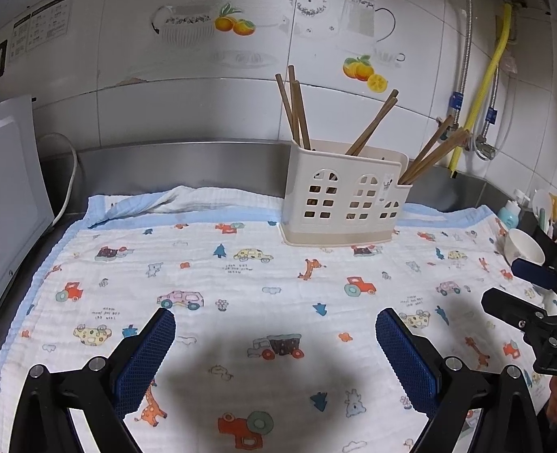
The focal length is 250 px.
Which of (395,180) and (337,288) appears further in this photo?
(395,180)

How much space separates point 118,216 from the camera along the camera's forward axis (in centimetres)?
35.9

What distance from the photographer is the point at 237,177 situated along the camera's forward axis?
41.9cm

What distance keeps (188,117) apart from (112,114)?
0.467 ft

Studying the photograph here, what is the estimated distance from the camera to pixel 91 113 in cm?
31.5

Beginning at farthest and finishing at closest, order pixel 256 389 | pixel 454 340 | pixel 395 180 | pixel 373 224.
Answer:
pixel 373 224
pixel 395 180
pixel 454 340
pixel 256 389

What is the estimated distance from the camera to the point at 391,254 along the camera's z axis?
369mm

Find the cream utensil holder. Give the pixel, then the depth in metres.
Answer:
[344, 194], 0.324 metres

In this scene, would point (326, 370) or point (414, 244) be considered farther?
point (414, 244)

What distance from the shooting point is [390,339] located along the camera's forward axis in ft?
0.301

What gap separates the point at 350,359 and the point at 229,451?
0.143 m

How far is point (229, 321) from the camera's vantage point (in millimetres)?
238

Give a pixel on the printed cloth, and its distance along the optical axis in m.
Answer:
(232, 269), 0.303 m

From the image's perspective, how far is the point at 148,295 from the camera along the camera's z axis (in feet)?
0.810

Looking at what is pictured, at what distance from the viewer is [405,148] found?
0.481 metres

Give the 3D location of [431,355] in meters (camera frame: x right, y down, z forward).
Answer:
(0.055, 0.045, 0.068)

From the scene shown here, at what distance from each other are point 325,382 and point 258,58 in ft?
1.467

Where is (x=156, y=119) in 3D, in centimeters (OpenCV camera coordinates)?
(-20.5, -18.4, 35.8)

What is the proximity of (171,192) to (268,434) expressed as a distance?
370mm
